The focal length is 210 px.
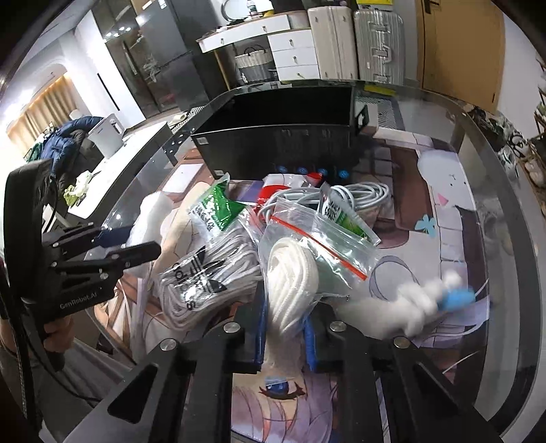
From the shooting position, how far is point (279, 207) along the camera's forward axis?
5.21 inches

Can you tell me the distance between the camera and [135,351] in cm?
15.2

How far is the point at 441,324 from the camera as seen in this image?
0.12m

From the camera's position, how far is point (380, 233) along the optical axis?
0.17m

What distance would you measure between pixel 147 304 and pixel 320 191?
0.675 ft

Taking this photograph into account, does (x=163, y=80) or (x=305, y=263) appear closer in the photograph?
(x=305, y=263)

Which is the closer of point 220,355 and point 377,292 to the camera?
point 220,355

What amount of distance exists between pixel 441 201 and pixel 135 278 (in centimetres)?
35.8

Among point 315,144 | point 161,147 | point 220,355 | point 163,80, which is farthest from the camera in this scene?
point 163,80

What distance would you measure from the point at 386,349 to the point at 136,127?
3.58 m

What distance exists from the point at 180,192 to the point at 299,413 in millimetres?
289

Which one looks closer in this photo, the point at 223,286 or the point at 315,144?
the point at 223,286

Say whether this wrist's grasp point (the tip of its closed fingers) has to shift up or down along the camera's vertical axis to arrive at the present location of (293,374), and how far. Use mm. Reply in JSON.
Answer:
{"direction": "down", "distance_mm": 44}

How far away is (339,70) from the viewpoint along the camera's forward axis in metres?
1.14

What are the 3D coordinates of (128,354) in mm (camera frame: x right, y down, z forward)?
(-165, 127, 150)

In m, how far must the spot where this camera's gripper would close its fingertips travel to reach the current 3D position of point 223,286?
0.05

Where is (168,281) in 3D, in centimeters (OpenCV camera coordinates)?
(-9.6, 3.8, 15.4)

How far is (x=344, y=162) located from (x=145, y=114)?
10.287 ft

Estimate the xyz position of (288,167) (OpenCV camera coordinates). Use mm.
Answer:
(6, -70, 206)

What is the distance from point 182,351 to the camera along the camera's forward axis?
65 mm

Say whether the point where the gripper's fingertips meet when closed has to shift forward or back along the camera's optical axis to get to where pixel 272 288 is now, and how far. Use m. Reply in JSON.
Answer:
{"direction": "back", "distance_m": 0.025}

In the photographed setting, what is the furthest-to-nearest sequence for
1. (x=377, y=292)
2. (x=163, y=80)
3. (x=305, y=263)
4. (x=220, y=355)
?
(x=163, y=80), (x=377, y=292), (x=305, y=263), (x=220, y=355)

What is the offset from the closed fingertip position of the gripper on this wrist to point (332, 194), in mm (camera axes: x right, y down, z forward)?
(37, -68, 26)

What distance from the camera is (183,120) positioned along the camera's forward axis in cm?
165.0

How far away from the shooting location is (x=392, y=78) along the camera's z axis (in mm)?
1006

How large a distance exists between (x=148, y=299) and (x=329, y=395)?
19.4cm

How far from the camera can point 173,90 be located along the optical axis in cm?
160.3
